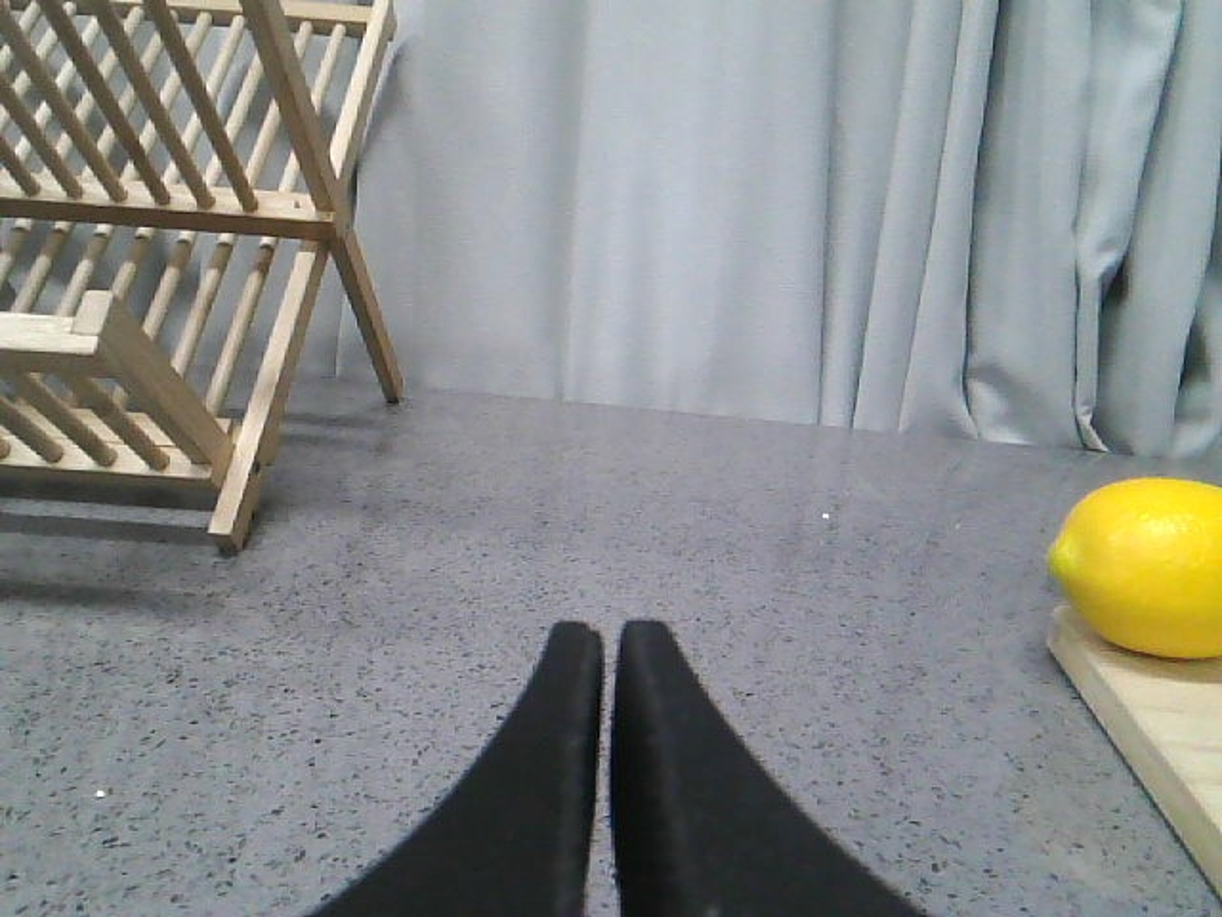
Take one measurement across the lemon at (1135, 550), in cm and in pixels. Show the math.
Physical size: about 6.0 cm
Edges: (1135, 480), (1135, 650)
Size in the image = 650 - 480 = 170 px
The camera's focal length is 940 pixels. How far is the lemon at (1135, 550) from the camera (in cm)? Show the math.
Distance = focal length * physical size / size in the image = 940 * 6.0 / 170 = 33.2 cm
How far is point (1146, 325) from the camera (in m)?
0.66
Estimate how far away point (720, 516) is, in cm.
51.1
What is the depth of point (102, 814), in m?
0.26
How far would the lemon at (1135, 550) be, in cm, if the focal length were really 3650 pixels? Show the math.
Distance = focal length * physical size / size in the image = 3650 * 6.0 / 170 = 128.8 cm
